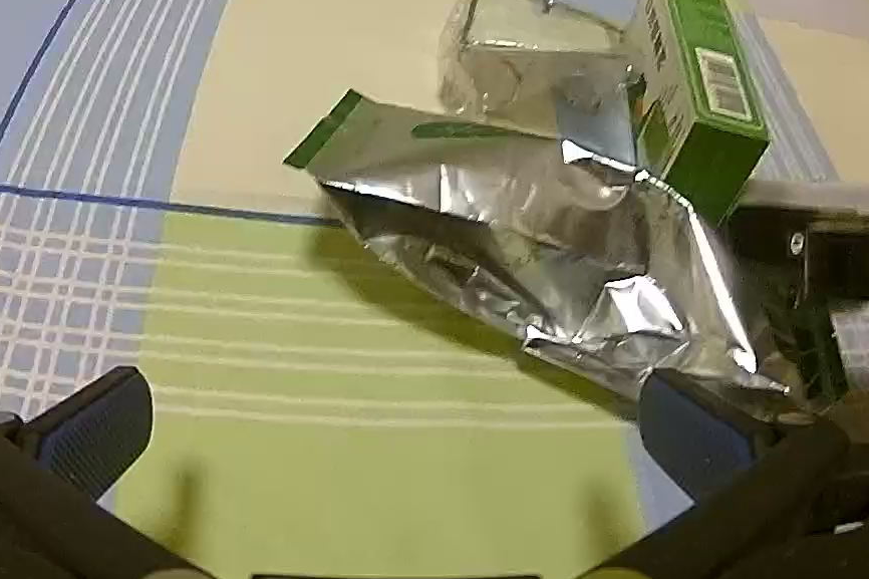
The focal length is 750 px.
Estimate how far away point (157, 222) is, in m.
0.237
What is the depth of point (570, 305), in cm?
21.3
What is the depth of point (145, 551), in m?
0.065
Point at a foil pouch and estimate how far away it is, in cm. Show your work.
Pixel: (559, 245)
Edge pixels: (505, 332), (611, 159)
Apparent size = √((611 − 505)² + (332 − 159)²) = 203 px
Physical size ≈ 6.1 cm
Depth = focal length × physical size / apparent size = 750 × 6.1 / 203 = 22.5 cm
